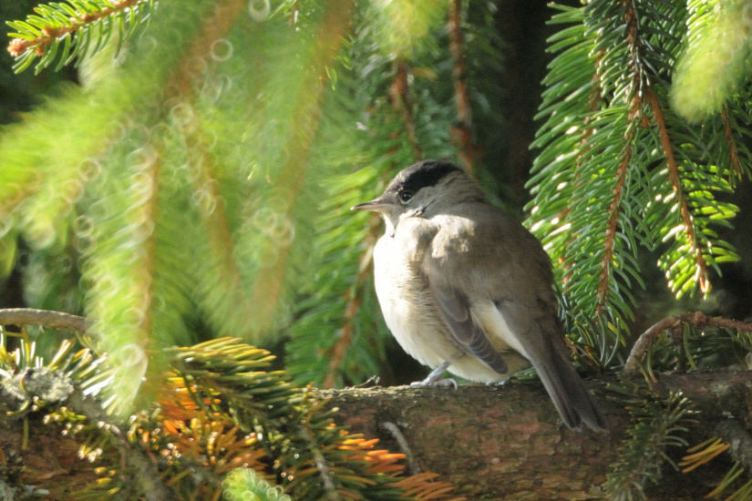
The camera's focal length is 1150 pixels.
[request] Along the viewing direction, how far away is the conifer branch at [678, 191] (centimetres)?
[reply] Approx. 43.5 cm
